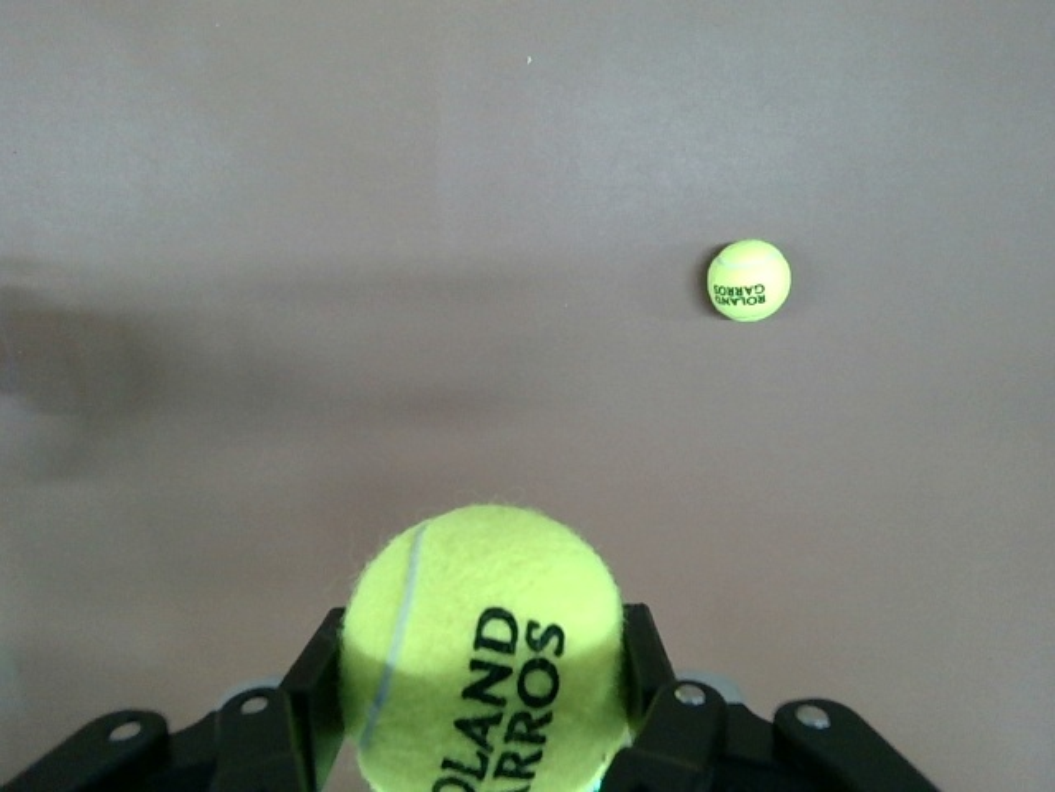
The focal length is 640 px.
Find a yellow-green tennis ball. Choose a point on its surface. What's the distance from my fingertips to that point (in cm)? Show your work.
Where the fingertips would meet: at (489, 631), depth ≈ 16.4 cm
Yellow-green tennis ball: at (749, 276), depth ≈ 52.0 cm
Forward = object depth - fingertip depth = 52.0 - 16.4 = 35.6 cm
Right of the fingertips ≈ 18.9 cm
Down from the fingertips ≈ -16.0 cm
Distance = √(forward² + right² + down²) = √(35.6² + 18.9² + (-16.0)²) = 43.4 cm
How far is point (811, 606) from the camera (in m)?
0.675
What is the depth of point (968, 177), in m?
0.547
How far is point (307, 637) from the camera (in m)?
0.707
